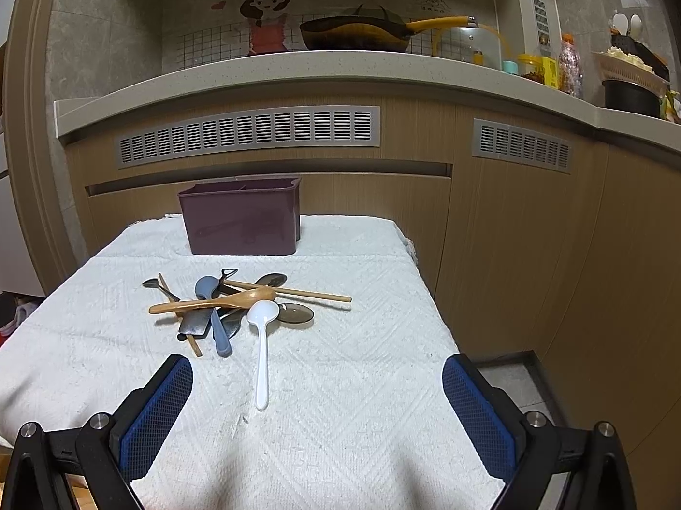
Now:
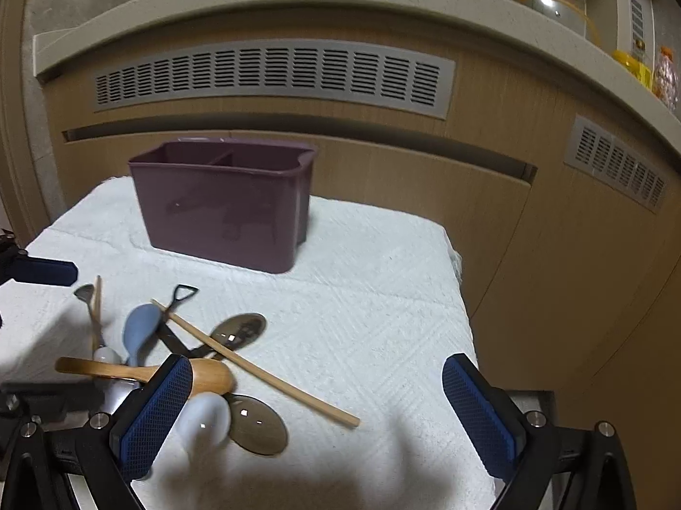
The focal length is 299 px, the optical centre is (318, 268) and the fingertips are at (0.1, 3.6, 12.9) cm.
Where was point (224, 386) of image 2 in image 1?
[272, 298]
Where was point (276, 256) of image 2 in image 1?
[284, 246]
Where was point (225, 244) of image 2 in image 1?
[247, 246]
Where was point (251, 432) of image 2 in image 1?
[290, 316]
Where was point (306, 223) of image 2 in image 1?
[299, 228]
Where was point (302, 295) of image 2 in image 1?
[305, 262]
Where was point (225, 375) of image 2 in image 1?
[271, 293]
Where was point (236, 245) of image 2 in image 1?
[254, 245]
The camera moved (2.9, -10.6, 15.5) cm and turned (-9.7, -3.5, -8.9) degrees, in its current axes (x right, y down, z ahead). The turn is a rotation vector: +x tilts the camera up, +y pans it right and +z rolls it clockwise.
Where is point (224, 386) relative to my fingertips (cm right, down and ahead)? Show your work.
Match in image 1: (272, 298)
Lens distortion: too large to triangulate
Estimated depth ≈ 17.4 cm
Right of the camera ≈ -6.0 cm
Down from the camera ≈ 7.6 cm
Offset = (right, down, depth) − fingertips = (-6.0, 7.6, 17.4) − (0.1, 3.6, 12.9) = (-6.1, 4.0, 4.5) cm
If I closed now, would that point be between the fingertips? no
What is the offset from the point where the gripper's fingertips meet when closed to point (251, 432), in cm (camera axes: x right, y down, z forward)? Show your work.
Match in image 1: (290, 316)
Lens distortion: too large to triangulate
Estimated depth ≈ 15.6 cm
Right of the camera ≈ -4.0 cm
Down from the camera ≈ 9.8 cm
Offset = (right, down, depth) − fingertips = (-4.0, 9.8, 15.6) − (0.1, 3.6, 12.9) = (-4.1, 6.2, 2.7) cm
If I closed now, would that point be between the fingertips? no
